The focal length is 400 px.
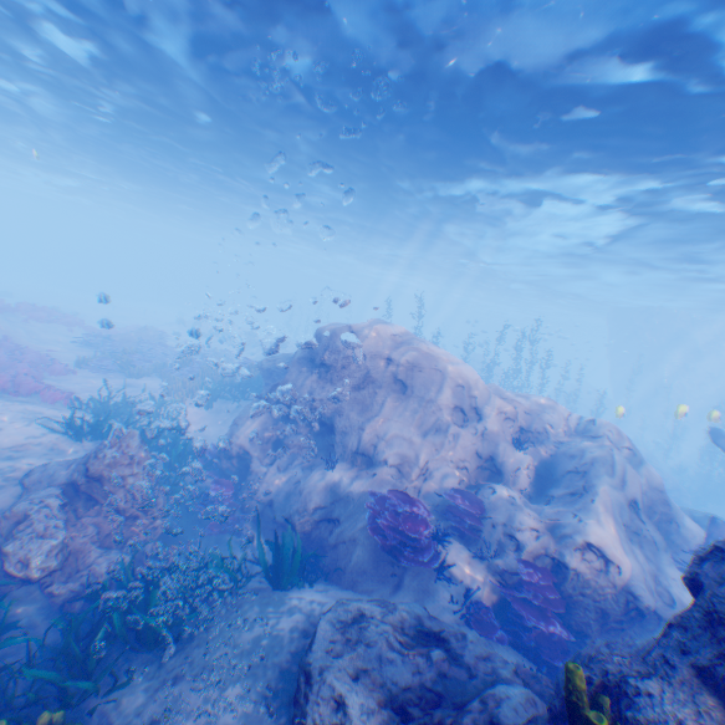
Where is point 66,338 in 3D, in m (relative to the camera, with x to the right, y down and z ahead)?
(-19.34, -1.57, 25.47)

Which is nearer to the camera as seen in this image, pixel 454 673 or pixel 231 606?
pixel 454 673

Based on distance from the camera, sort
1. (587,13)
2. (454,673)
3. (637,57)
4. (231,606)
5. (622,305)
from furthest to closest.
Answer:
(622,305)
(637,57)
(587,13)
(231,606)
(454,673)

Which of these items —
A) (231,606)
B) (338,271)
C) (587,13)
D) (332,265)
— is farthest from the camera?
(338,271)

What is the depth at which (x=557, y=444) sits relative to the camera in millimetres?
11966

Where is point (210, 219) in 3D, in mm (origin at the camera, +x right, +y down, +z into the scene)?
(-17042, -16072, 43805)

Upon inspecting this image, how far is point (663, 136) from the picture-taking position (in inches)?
463

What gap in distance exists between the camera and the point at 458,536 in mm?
9195

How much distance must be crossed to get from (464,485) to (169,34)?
15.5m

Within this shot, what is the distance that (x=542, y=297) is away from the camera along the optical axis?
5010 centimetres

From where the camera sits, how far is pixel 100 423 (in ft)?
38.9

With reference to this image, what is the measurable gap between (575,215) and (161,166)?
25.6 metres

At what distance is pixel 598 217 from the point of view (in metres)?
19.2

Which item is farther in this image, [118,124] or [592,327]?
[592,327]

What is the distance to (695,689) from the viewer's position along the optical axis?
3.67 metres

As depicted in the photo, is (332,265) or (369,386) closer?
(369,386)

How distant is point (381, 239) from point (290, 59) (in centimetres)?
2391

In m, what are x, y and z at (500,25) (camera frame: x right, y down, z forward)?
(3.10, -7.59, 8.85)

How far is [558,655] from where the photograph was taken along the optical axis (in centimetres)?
704

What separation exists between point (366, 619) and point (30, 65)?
22.7m

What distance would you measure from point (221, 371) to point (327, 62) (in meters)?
16.4

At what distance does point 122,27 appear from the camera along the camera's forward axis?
11.7m

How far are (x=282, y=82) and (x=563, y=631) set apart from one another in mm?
16450
